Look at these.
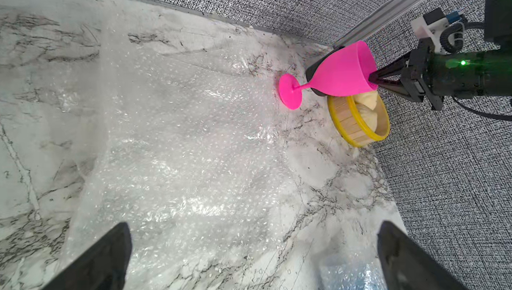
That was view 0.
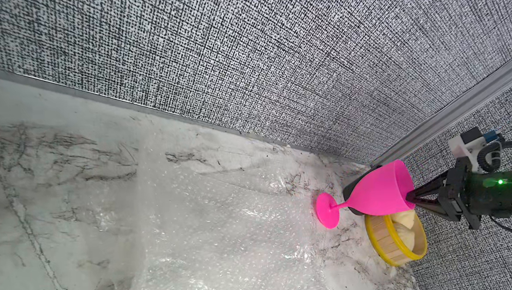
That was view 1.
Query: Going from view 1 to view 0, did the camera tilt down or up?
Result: down
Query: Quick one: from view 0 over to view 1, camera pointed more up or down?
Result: up
